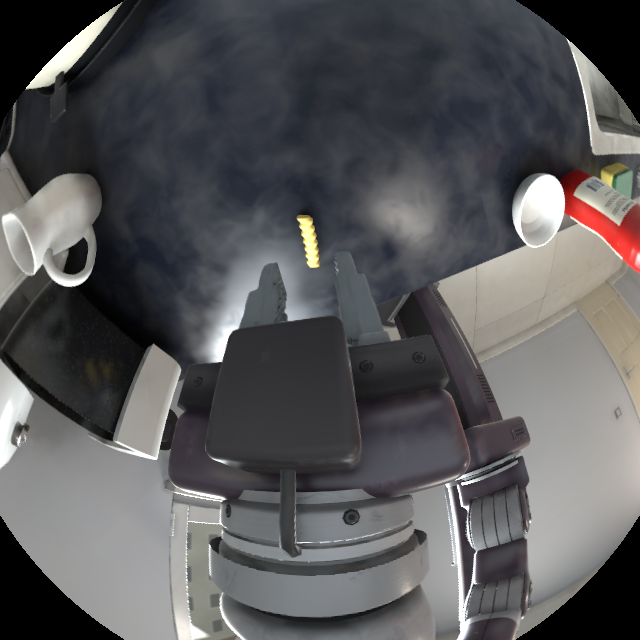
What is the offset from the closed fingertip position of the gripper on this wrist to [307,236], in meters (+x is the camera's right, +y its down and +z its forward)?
(-0.003, -0.039, 0.028)

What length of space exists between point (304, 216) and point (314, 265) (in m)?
0.048

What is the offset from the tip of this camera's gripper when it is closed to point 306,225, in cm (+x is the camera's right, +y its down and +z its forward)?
(-0.4, -4.6, 2.1)

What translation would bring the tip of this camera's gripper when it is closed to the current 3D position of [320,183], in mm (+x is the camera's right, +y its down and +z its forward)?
(8, -76, 2)

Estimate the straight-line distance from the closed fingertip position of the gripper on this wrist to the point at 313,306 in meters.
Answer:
0.097

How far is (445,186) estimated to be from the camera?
0.154 meters

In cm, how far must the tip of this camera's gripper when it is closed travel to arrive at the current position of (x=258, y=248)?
7.3

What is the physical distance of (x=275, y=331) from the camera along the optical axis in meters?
0.055

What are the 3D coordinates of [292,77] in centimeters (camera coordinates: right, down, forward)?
(-2.0, -17.2, 9.3)

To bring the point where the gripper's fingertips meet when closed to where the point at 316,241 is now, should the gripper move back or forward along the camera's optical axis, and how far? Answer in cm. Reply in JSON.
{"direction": "forward", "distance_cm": 3.5}

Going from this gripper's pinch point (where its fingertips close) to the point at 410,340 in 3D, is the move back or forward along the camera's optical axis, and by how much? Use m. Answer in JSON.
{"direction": "back", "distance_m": 0.081}

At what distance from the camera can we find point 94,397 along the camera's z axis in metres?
0.156

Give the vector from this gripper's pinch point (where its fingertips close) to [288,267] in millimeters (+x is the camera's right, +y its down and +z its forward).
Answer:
(-23, -19, 58)

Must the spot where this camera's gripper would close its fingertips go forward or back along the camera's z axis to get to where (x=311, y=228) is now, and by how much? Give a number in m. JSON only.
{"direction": "forward", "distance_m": 0.023}

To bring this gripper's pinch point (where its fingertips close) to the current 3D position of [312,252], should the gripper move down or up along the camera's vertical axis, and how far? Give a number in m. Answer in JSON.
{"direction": "up", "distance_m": 0.028}

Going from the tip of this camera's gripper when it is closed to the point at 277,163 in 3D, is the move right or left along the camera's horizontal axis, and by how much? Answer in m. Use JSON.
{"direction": "left", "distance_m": 0.025}

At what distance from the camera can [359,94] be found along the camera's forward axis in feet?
0.340

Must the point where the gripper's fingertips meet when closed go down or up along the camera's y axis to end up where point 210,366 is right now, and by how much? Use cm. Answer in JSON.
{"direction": "down", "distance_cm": 5.0}
